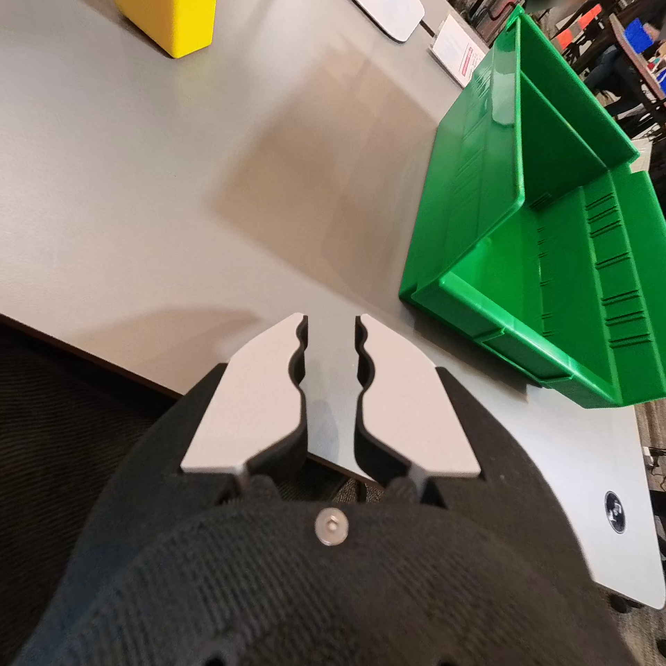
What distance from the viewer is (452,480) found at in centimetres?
6.2

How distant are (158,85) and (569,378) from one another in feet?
1.128

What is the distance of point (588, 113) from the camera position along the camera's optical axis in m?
0.294

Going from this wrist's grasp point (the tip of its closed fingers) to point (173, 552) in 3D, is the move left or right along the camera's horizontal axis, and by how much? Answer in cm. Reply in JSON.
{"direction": "left", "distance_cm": 2.6}

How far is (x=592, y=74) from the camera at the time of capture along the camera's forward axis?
2.920 meters

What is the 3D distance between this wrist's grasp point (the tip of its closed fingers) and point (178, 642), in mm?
120

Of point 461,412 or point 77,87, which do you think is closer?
point 461,412

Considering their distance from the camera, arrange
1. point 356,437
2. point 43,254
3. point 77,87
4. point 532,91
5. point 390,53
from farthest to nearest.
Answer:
1. point 390,53
2. point 532,91
3. point 77,87
4. point 43,254
5. point 356,437

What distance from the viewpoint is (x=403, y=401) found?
0.269ft

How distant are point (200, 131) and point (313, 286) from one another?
123mm

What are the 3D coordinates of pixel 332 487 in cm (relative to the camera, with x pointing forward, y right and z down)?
(16.3, 0.0, 9.0)

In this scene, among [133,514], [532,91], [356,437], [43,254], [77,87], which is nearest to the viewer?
[133,514]

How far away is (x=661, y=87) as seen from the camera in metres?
2.729

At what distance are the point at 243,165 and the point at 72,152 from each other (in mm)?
88

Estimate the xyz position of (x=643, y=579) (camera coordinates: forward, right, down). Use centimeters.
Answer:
(25.4, 28.3, 22.5)

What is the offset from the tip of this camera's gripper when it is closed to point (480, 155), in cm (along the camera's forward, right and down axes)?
(4.0, 9.8, -11.0)

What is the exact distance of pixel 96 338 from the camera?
12.4 centimetres

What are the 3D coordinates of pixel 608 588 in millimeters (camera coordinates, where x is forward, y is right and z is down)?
(232, 229, 212)

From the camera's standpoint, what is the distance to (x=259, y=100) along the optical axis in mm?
213

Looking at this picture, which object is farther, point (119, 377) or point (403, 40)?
point (403, 40)

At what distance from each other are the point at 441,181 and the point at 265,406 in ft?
0.799

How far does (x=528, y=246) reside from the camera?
0.344 m

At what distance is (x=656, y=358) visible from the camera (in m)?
0.217

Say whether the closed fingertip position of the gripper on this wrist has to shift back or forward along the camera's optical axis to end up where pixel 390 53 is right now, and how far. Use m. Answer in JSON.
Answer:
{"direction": "forward", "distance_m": 0.186}

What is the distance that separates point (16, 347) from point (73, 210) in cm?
6.8

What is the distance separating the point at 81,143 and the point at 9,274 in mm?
79

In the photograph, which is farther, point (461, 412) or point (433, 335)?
point (433, 335)
